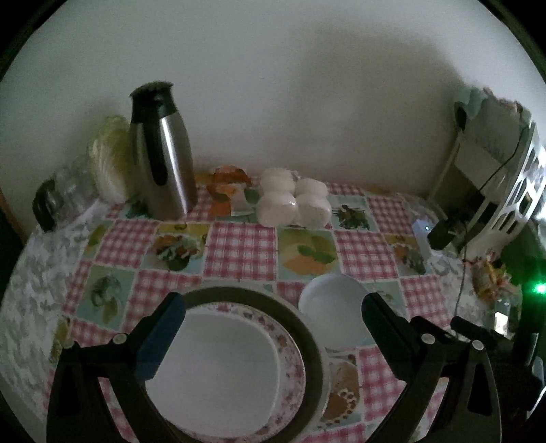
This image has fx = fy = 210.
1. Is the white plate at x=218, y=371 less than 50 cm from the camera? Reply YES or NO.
YES
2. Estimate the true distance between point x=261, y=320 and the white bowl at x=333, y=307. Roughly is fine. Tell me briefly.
Somewhere around 11 cm.
